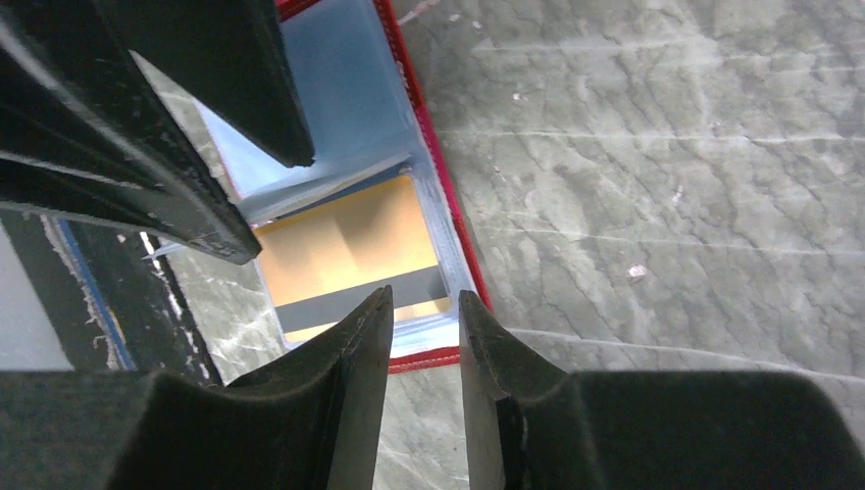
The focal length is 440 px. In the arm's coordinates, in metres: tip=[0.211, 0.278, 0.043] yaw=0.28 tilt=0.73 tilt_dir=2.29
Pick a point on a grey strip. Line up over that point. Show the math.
Grey strip: at (418, 285)
Spot straight below the gripper: (452, 274)
Gap right in the image ≈ -0.014 m
Gap up in the image ≈ -0.005 m
Image right, in the arm's axes = (cos(yaw), sin(yaw)) = (cos(0.28), sin(0.28)) = (0.961, 0.276)
Image up, in the arm's axes = (-sin(yaw), cos(yaw)) = (-0.276, 0.961)
Move = gap right × image right + gap up × image up = -0.014 × (0.961, 0.276) + (-0.005) × (-0.276, 0.961) = (-0.012, -0.009) m
Goal = tip + move = (0.211, 0.278) + (-0.012, -0.009) = (0.199, 0.269) m
Distance to move = √((-0.012)² + (-0.009)²) = 0.015 m
Lined up before moving (within 0.02 m)? 0.015 < 0.02, so yes
